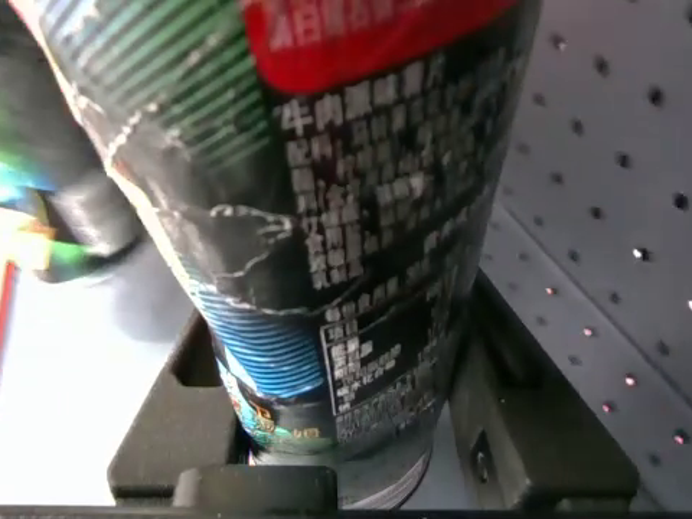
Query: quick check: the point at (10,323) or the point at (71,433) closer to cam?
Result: point at (71,433)
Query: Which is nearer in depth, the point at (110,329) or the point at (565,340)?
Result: point at (565,340)
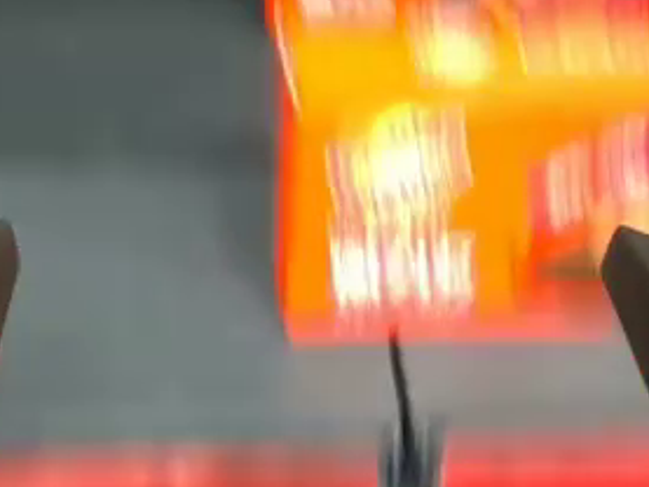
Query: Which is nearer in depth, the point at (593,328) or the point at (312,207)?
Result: point at (312,207)
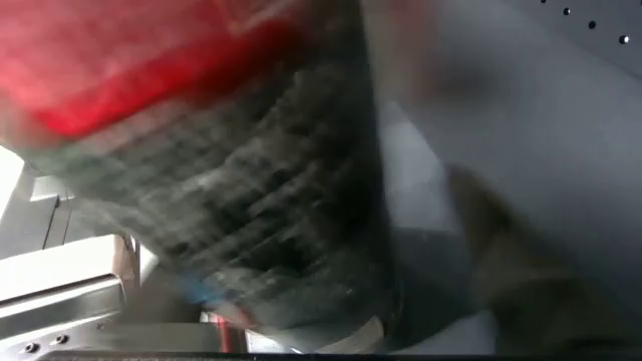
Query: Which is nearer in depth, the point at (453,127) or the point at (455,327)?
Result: point at (455,327)
